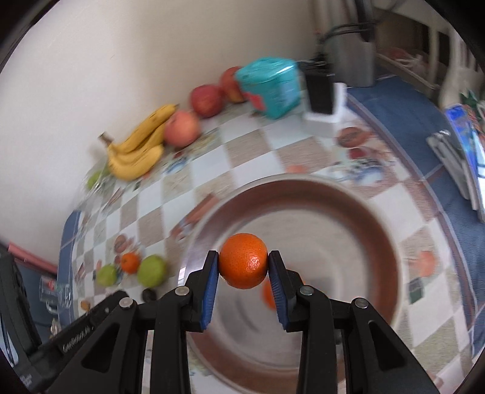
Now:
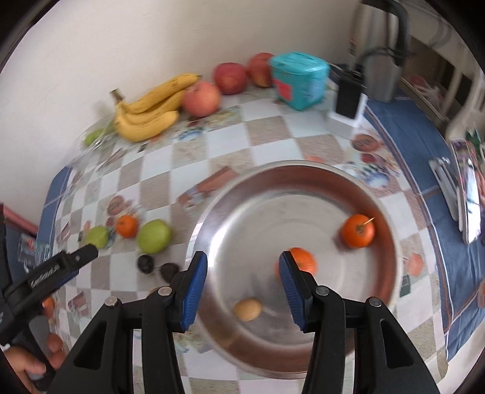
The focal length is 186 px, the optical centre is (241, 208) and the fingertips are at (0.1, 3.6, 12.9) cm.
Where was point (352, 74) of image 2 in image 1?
[315, 66]
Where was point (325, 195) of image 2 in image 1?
[310, 206]
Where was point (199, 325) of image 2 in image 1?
[198, 353]
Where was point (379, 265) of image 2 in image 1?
[381, 274]
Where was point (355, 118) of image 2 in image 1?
[333, 112]
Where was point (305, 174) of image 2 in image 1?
[284, 188]
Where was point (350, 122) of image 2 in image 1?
[328, 118]
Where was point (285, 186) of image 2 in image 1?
[267, 204]
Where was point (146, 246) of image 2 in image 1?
[146, 281]
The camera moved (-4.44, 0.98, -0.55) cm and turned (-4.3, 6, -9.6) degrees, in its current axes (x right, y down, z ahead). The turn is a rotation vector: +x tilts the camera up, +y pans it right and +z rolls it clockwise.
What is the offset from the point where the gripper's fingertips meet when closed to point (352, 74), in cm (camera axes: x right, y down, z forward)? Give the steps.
Match in image 1: (315, 66)
Lens distortion: too large to triangulate
Depth by eye ≈ 16.2 cm
Right of the camera ≈ 14.4 cm
Down from the camera ≈ -17.3 cm
Offset = (right, down, depth) - fingertips = (14.4, -17.3, 16.2) - (0.1, 3.6, 12.9) = (14.3, -20.9, 3.3) cm
Between the fingers? no
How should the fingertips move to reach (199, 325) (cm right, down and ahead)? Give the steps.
Match in image 1: (198, 353)
Lens distortion: too large to triangulate
Depth by eye ≈ 15.6 cm
Right of the camera ≈ -4.3 cm
Down from the camera ≈ 11.8 cm
Offset = (right, down, depth) - fingertips = (-4.3, 11.8, 15.6) - (0.1, 3.6, 12.9) = (-4.4, 8.2, 2.7) cm
Between the fingers? no
